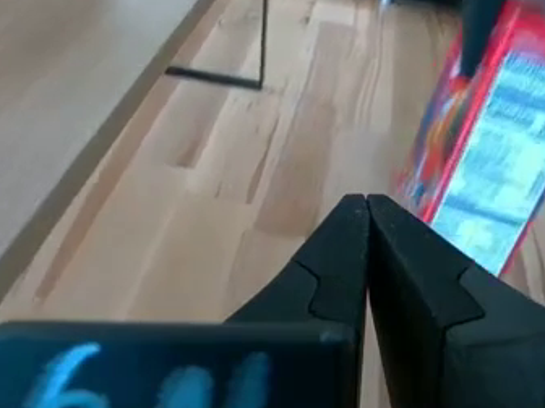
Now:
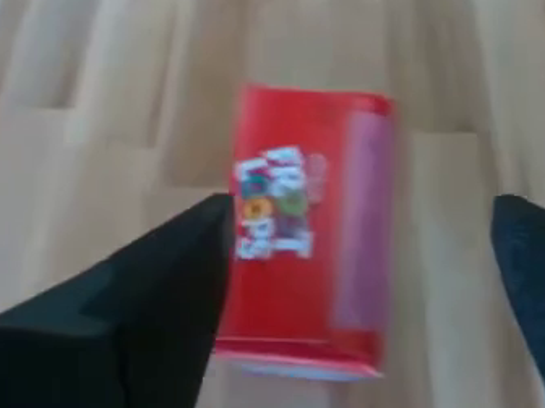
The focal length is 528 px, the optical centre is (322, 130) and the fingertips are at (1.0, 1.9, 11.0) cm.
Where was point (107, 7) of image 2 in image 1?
[226, 112]
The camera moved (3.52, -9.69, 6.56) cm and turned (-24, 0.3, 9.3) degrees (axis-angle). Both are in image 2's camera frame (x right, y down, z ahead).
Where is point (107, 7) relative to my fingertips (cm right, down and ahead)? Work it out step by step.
In image 1: (226, 112)
Lens distortion: small
With the camera's turn undone = (226, 112) rotated by (24, -0.3, -9.3) degrees = (192, -107)
Parallax in y = -107 - 7 = -114 px
Pixels from centre = -107 - 130 = -237 px
Depth = (focal length × move down - pixels from centre × move ahead) / parallax = (528 × (-9.69) - (-237) × 6.56) / (-114) = (-5116.32 - (-1554.72)) / (-114) = -3561.6 / (-114) = 31.2 cm
Right of the camera ≈ -12.9 cm
Down from the camera ≈ -7.4 cm
Offset = (right, down, depth) - fingertips = (-12.9, -7.4, 31.2) - (1.0, 1.9, 11.0) = (-13.9, -9.3, 20.2) cm
Would closing now pinch that exact spot? no
